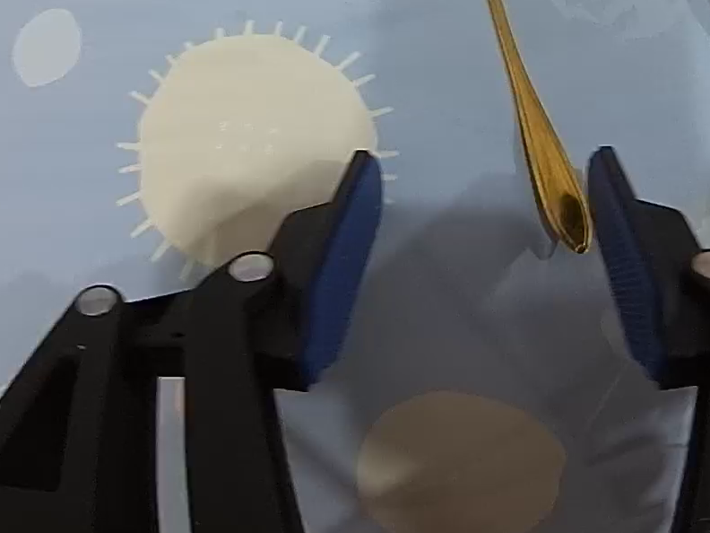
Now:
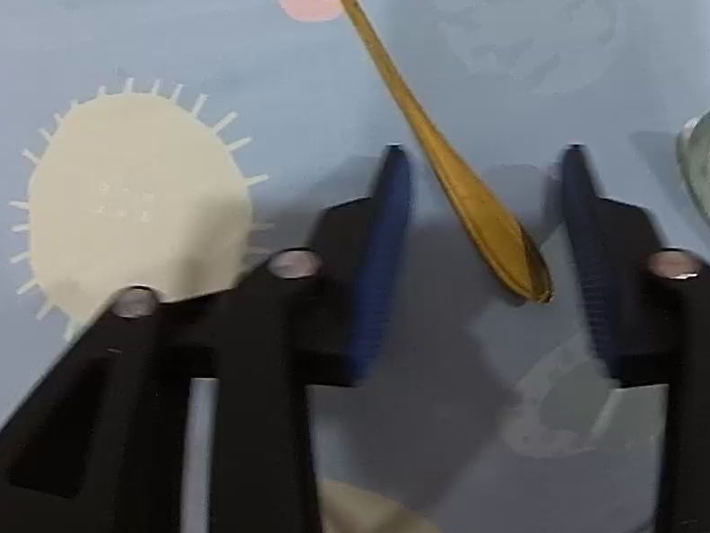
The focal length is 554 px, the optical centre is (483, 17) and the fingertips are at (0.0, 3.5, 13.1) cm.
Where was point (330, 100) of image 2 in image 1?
[448, 41]
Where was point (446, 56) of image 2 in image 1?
[546, 4]
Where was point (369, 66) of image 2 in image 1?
[485, 11]
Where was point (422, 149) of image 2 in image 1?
[512, 92]
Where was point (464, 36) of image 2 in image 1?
out of view
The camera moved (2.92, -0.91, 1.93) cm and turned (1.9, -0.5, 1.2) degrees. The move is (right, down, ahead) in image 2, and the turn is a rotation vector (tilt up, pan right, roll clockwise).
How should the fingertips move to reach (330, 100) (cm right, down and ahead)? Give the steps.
In image 1: (448, 41)
Lens distortion: small
Corrected for the turn = (448, 41) rotated by (-1.9, 0.5, -1.2) degrees = (453, 60)
Disparity in x = 453 - 330 = 123 px
Pixels from centre = 453 - 483 = -30 px
Depth = (focal length × move right - pixels from centre × move ahead) / disparity = (554 × 2.92 - (-30) × 1.93) / 123 = (1617.68 - (-57.9)) / 123 = 1675.58 / 123 = 13.6 cm
Right of the camera = (x - centre x) × depth / focal length = (330 - 483) × 13.6 / 554 = -3.8 cm
Down from the camera = (y - centre y) × depth / focal length = (100 - 17) × 13.6 / 554 = 2.0 cm
From the fingertips = (right, down, depth) - fingertips = (-3.8, 2.0, 13.6) - (0.0, 3.5, 13.1) = (-3.8, -1.5, 0.5) cm
Between the fingers? maybe
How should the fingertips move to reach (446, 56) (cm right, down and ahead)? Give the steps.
In image 1: (546, 4)
Lens distortion: small
Corrected for the turn = (546, 4) rotated by (-1.9, 0.5, -1.2) degrees = (551, 21)
Disparity in x = 551 - 446 = 105 px
Pixels from centre = 551 - 483 = 68 px
Depth = (focal length × move right - pixels from centre × move ahead) / disparity = (554 × 2.92 - 68 × 1.93) / 105 = (1617.68 - 131.24) / 105 = 1486.44 / 105 = 14.2 cm
Right of the camera = (x - centre x) × depth / focal length = (446 - 483) × 14.2 / 554 = -0.9 cm
Down from the camera = (y - centre y) × depth / focal length = (56 - 17) × 14.2 / 554 = 1.0 cm
From the fingertips = (right, down, depth) - fingertips = (-0.9, 1.0, 14.2) - (0.0, 3.5, 13.1) = (-0.9, -2.5, 1.1) cm
Between the fingers? no
